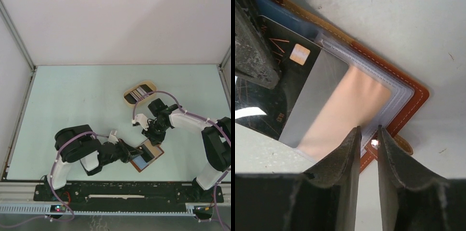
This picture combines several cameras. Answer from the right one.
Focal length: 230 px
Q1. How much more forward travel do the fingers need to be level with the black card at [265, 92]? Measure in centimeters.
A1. 1.8 centimeters

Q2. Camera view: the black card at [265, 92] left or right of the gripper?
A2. Left

